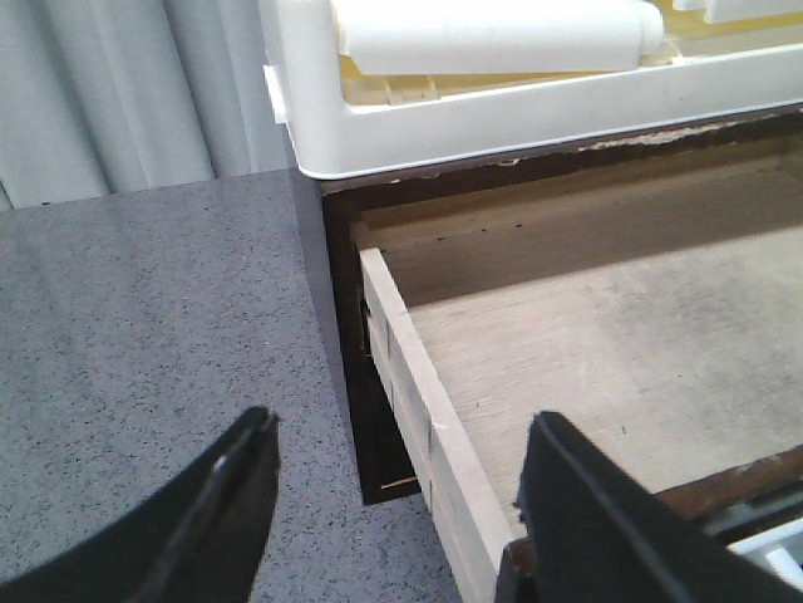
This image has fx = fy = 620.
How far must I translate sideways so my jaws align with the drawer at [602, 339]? 101 mm right
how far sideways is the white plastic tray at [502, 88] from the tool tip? 46 mm right
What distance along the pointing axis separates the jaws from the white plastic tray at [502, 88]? 178 mm
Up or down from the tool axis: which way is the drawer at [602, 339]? down
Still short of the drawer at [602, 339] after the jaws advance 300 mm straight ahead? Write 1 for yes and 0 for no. 0
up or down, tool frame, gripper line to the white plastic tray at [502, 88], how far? 54 mm up
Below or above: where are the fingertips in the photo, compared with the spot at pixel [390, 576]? above
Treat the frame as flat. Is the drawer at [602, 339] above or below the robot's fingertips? above
